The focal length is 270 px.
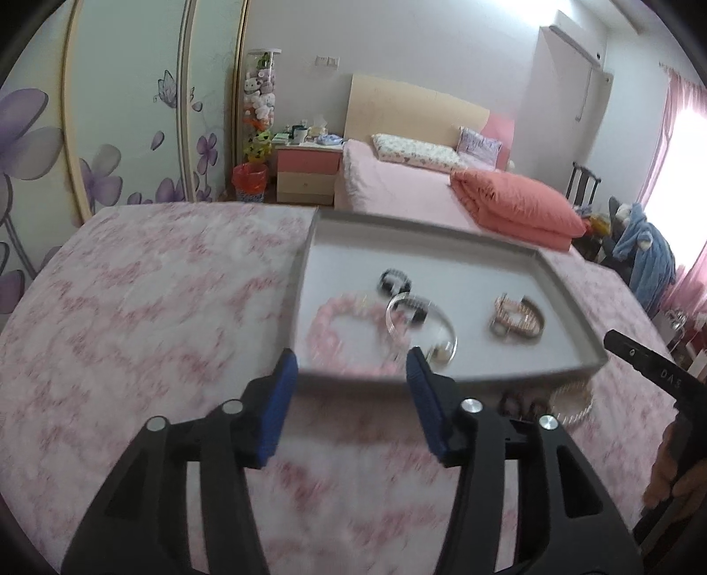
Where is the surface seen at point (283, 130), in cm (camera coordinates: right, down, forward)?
(-55.2, -125.2, 184.6)

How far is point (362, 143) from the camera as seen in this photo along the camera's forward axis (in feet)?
6.22

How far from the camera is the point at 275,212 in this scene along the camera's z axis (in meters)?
0.35

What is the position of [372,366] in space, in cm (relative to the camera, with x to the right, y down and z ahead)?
(1.5, 5.8, 19.6)

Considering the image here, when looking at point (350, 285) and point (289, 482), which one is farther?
point (350, 285)

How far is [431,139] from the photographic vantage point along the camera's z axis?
6.261 ft

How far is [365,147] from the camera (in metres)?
1.80

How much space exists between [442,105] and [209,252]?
221.8 centimetres

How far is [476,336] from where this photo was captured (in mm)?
238

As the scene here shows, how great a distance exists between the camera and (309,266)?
271mm

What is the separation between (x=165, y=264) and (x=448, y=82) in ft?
7.75

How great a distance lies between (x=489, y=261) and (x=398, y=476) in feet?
0.98

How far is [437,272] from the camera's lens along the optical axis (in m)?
0.30

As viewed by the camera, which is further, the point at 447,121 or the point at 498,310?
the point at 447,121

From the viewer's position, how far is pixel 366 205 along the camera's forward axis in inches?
43.61

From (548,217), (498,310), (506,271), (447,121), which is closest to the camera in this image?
(498,310)

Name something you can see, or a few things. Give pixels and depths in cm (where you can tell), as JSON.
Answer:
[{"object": "pink bead bracelet", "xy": [349, 332]}, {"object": "desk", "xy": [146, 319], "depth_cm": 19.0}, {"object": "clear bangle", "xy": [420, 327]}, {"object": "grey tray", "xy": [570, 310], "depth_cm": 26.3}]

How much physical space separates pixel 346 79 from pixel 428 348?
7.094 feet
